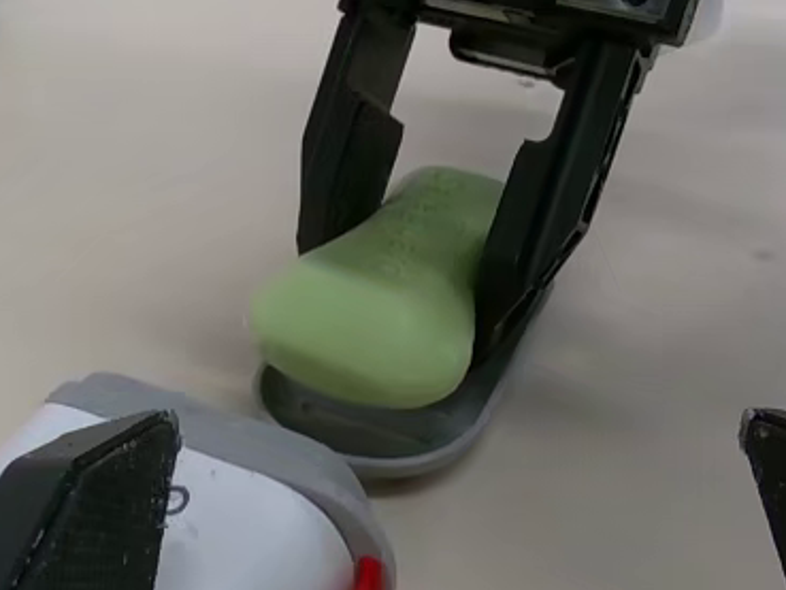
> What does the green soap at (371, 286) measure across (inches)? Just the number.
1.5
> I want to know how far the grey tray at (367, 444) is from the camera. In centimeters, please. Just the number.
17.3
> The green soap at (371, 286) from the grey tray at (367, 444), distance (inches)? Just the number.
1.3
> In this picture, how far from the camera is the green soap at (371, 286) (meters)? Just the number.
0.168
